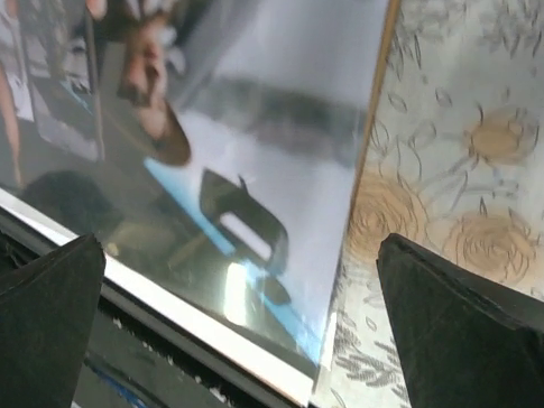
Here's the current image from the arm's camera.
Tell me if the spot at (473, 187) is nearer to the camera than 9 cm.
Nope
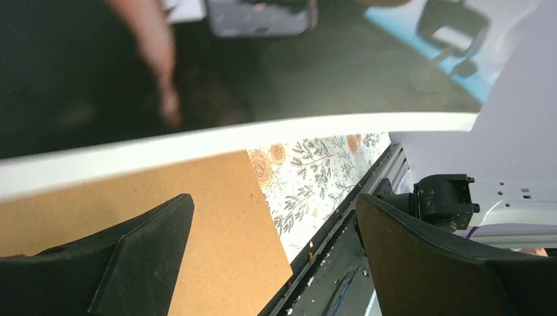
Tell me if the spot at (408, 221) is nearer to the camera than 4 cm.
Nope
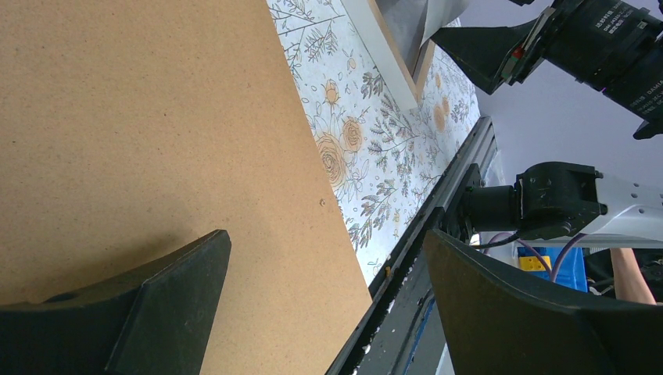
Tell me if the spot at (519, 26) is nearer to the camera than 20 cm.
Nope
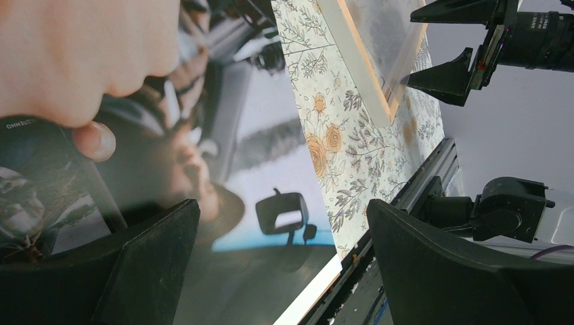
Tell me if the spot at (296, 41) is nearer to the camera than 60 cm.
Yep
